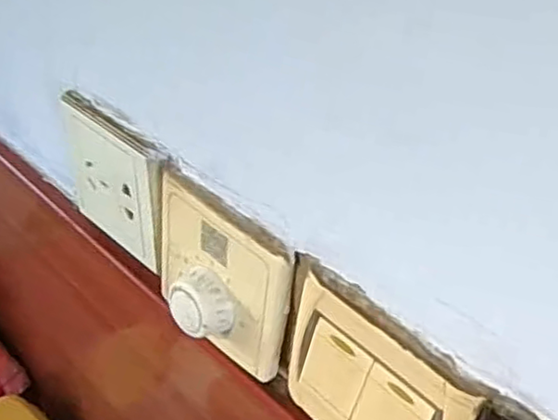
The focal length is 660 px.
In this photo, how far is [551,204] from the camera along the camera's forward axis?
0.778 m

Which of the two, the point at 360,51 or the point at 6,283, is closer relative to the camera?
the point at 6,283

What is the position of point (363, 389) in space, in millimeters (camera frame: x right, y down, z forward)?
(34, 74, 271)

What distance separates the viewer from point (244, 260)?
30.1 centimetres

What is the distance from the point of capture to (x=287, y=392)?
32.8 cm

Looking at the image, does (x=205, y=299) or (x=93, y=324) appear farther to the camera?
(x=93, y=324)

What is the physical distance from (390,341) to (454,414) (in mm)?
34

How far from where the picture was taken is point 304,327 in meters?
0.290

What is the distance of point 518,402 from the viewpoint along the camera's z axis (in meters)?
0.231

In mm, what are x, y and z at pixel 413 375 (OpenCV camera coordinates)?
(50, 62, 248)

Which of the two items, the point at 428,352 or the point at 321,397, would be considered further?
the point at 321,397

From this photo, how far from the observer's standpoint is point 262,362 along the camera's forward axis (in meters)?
0.325

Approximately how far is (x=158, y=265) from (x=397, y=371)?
0.517 ft

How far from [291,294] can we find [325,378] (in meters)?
0.041

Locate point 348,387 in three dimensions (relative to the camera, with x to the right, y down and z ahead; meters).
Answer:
(0.029, 0.074, 0.277)

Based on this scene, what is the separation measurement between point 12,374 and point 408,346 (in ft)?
2.097

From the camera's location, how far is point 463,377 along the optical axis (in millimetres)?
239

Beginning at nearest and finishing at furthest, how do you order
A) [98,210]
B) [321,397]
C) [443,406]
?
[443,406] → [321,397] → [98,210]

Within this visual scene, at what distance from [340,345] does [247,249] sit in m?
0.059

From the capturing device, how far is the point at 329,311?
0.272m

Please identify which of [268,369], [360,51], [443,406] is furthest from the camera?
[360,51]

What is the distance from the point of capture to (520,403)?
0.758ft

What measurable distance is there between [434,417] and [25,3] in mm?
704
